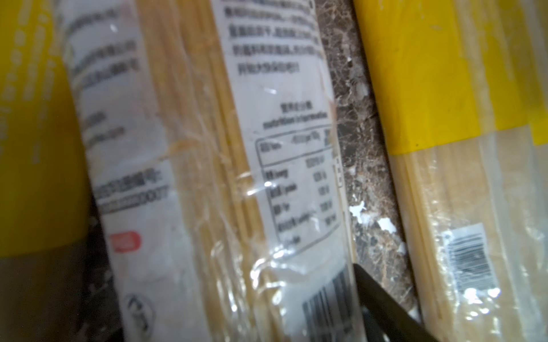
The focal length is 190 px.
Judge whether the surface at (311, 119) lies more than 32 millimeters away from the camera.
Answer:
yes
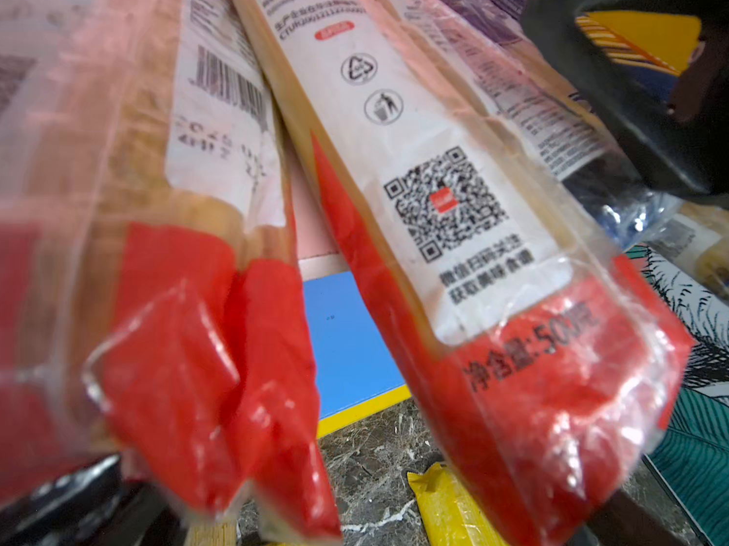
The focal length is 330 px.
Judge whether the surface at (98, 147) lies more than 30 millimeters away from the camera.
Answer:
yes
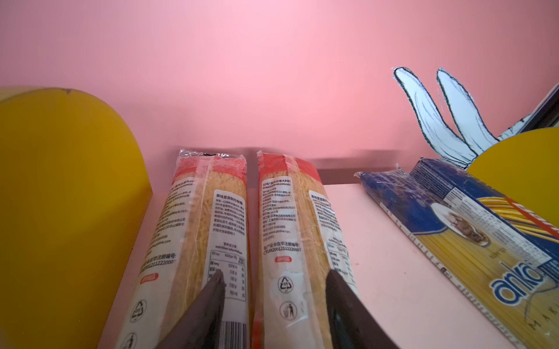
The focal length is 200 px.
Judge whether the surface at (229, 45) lies more than 100 millimeters away from the camera.
Answer:
yes
